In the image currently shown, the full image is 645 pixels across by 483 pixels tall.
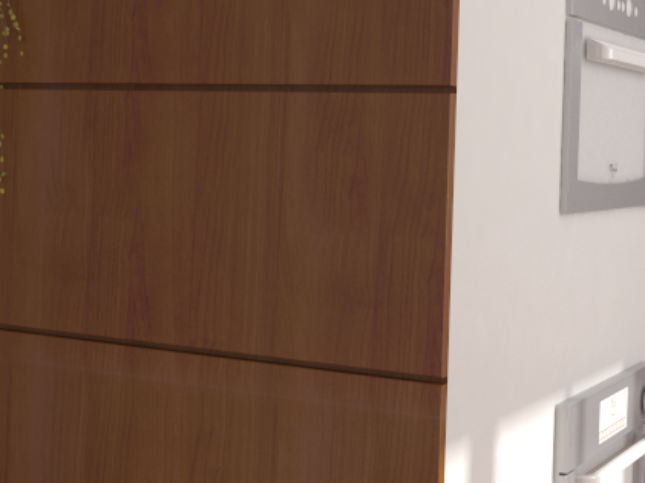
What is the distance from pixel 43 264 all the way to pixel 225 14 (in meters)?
0.52

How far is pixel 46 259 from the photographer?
86.2 inches

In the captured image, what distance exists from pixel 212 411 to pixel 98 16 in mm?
642

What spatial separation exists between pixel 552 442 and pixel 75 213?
894 mm

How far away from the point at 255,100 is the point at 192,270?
0.91 ft

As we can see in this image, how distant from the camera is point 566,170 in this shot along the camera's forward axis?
7.62 feet

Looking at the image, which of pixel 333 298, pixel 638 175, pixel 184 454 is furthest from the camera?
pixel 638 175

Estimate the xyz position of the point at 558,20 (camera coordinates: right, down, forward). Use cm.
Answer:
(39, -37, 227)

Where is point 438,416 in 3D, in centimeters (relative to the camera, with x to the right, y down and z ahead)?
(16, 24, 189)

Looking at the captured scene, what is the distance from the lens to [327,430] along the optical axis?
197 cm

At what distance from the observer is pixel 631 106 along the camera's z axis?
2691 millimetres

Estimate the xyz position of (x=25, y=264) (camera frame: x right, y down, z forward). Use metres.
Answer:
(-0.49, 0.04, 2.21)

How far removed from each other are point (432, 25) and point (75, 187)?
653 millimetres

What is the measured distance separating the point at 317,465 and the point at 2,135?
754mm

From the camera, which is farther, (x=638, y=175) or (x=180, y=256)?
(x=638, y=175)

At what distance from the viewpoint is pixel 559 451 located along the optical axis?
93.2 inches

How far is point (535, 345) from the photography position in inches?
88.6

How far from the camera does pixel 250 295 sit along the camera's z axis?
6.62 ft

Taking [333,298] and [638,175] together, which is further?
[638,175]

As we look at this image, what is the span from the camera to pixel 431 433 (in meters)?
1.90

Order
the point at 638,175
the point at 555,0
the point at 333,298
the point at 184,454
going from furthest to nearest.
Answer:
the point at 638,175
the point at 555,0
the point at 184,454
the point at 333,298

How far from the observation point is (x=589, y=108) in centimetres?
243

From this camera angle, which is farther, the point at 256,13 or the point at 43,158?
the point at 43,158
